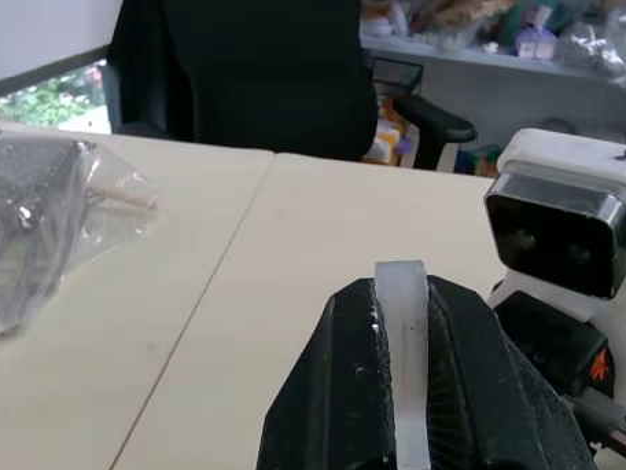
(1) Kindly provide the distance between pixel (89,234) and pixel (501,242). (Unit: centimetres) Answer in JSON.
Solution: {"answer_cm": 35.7}
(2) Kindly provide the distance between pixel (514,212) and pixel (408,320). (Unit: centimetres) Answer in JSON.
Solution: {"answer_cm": 9.2}
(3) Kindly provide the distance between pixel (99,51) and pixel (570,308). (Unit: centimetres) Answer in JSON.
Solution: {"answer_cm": 126.2}
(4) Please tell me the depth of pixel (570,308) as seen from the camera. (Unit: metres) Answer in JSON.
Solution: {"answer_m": 0.184}
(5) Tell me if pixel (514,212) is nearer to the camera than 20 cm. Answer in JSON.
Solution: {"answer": true}
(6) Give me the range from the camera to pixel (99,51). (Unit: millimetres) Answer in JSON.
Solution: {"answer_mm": 1230}
